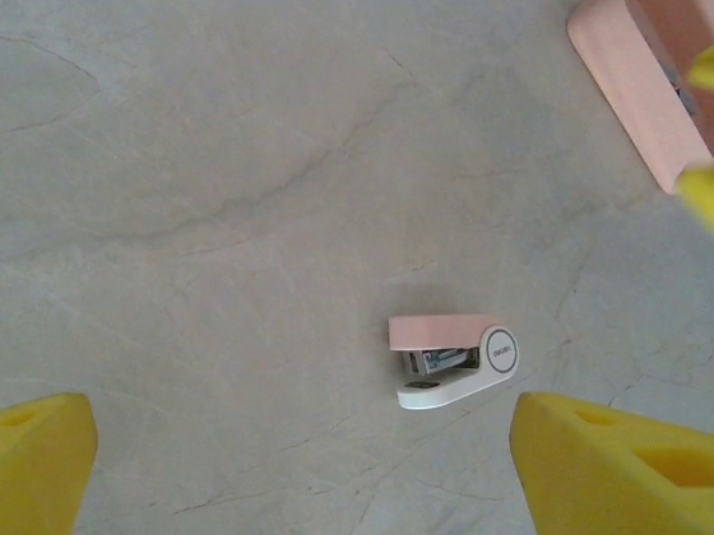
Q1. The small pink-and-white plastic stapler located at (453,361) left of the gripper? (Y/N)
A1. N

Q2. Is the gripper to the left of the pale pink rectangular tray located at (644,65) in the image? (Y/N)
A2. Y

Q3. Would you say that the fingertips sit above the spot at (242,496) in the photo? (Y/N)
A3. Y.

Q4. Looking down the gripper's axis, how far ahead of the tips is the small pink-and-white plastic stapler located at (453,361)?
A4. 4.6 in in the pointing direction.

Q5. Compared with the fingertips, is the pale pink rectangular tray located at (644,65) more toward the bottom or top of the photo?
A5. The pale pink rectangular tray located at (644,65) is closer to the top edge than the fingertips.

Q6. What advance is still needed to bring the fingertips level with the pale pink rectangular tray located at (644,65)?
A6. Still 11.4 in.

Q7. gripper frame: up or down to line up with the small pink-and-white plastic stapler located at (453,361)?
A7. It's down.

